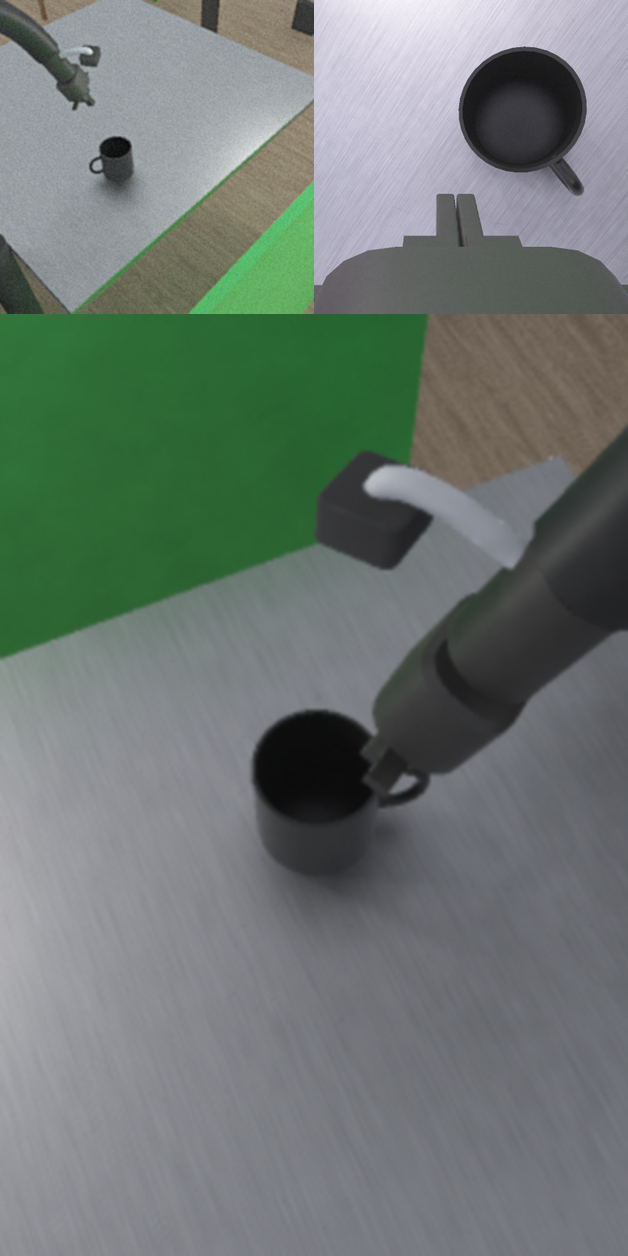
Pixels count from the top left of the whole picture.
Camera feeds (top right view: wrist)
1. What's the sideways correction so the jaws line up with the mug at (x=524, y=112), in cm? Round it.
From here, 8 cm right.
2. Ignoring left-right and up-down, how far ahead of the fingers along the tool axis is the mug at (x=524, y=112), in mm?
Estimated 202 mm.
